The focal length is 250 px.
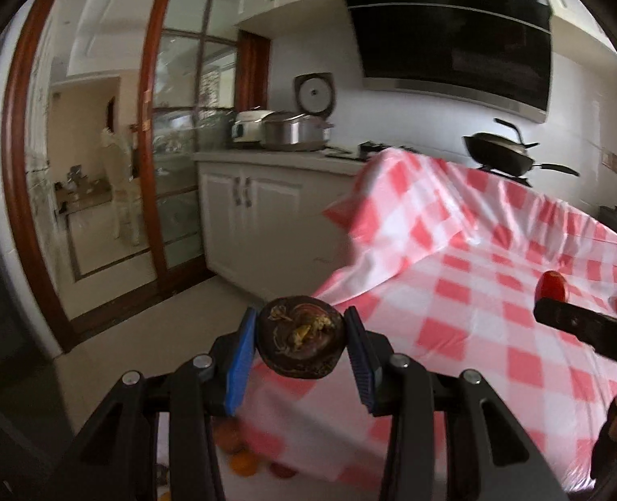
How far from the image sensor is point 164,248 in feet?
4.361

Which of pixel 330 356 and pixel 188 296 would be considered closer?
pixel 330 356

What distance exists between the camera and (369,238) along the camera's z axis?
1.007ft

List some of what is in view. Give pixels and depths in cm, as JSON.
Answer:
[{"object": "red-and-white checked plastic tablecloth", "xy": [486, 302], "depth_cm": 28.5}]

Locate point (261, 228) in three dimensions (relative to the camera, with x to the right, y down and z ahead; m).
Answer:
(-0.200, -0.095, 1.044)

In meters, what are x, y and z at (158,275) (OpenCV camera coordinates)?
(-0.908, 0.153, 1.313)

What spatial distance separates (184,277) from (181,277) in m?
0.019

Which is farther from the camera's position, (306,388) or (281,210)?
(281,210)

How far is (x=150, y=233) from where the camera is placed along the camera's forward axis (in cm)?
121.5

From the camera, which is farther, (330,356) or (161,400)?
(330,356)

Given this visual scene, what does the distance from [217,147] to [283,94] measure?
1.814 feet

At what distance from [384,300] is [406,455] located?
0.258 meters

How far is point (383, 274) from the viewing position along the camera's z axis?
309 millimetres

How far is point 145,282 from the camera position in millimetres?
1381

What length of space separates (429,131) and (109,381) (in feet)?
6.078

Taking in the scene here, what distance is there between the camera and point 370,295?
29.3cm

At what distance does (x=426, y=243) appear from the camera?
1.336 ft

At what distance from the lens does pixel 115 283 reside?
1.319m
